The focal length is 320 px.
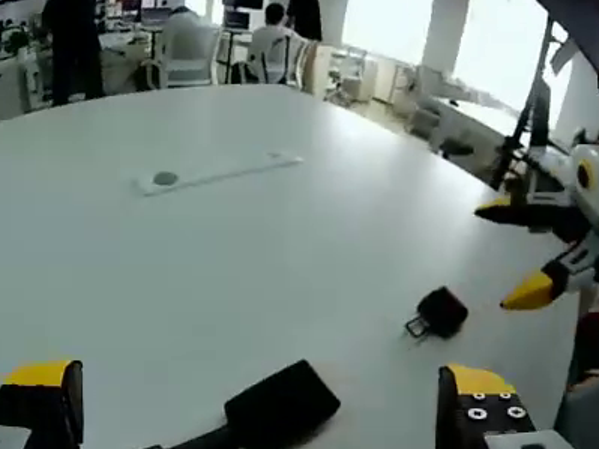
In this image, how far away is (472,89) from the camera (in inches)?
129.09

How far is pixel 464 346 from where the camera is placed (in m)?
0.302

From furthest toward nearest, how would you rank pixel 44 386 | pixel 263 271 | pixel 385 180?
pixel 385 180
pixel 263 271
pixel 44 386

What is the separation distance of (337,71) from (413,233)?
3879 millimetres

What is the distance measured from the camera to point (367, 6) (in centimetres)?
403.1

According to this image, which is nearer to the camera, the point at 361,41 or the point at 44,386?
the point at 44,386

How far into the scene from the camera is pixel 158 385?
0.697 ft

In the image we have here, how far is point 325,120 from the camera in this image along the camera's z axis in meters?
0.819

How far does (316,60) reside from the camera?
3288 millimetres

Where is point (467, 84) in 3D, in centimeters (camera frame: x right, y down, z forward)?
(231.6, -180.7, 355.6)

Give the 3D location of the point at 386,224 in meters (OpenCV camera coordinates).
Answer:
(0.130, 0.001, 0.463)

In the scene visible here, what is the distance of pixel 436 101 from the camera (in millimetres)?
2128

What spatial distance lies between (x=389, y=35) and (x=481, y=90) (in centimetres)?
157.2

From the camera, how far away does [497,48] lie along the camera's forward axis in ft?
10.197

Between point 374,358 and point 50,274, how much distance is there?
1.131 feet

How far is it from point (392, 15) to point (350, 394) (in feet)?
16.438

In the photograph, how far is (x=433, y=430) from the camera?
0.220 m

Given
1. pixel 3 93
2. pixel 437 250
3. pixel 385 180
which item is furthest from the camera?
pixel 3 93

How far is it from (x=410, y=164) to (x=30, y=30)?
321.5 centimetres

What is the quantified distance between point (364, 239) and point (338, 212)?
0.064 m

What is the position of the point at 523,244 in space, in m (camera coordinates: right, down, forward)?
(0.437, 0.041, 0.507)

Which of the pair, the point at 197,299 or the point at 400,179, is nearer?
the point at 197,299

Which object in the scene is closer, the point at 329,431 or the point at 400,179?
the point at 329,431
